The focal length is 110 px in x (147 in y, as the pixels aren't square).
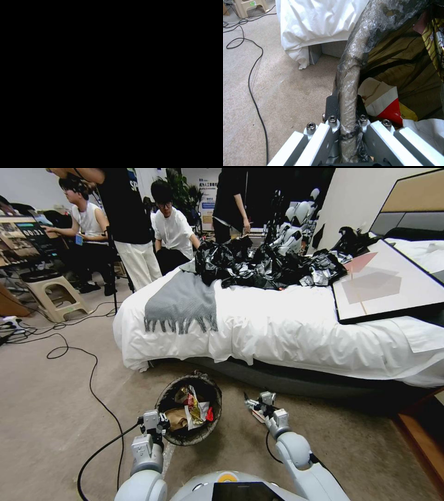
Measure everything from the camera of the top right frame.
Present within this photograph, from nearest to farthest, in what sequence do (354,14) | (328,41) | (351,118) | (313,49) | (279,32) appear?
(351,118), (354,14), (328,41), (313,49), (279,32)

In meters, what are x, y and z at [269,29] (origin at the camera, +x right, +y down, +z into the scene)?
(-0.652, -0.409, 1.132)

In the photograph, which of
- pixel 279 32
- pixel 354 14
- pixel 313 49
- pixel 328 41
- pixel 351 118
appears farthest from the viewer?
pixel 279 32

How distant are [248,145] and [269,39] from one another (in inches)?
30.02

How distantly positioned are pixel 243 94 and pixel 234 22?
1.08 m

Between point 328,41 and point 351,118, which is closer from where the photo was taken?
point 351,118

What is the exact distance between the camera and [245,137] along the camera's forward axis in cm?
49.8

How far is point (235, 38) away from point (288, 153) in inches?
56.29

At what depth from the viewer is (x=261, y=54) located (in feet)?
2.89

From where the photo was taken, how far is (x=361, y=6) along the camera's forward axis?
16.84 inches

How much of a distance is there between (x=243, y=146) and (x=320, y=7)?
555 mm

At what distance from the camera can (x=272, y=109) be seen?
0.57 metres

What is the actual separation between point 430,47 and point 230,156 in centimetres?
67.3

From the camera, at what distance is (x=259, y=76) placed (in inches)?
28.86

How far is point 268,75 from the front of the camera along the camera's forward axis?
0.73 m

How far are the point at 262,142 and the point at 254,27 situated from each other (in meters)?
1.11

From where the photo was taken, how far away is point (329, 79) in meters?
0.65

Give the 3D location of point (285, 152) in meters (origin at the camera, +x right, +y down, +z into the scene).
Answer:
(-0.032, 0.035, 0.075)

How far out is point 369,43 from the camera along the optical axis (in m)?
0.10

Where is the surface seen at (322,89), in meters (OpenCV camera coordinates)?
(-0.061, 0.023, 0.615)

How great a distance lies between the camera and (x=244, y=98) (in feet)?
2.06

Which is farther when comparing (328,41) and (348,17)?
(328,41)

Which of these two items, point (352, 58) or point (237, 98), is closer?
point (352, 58)
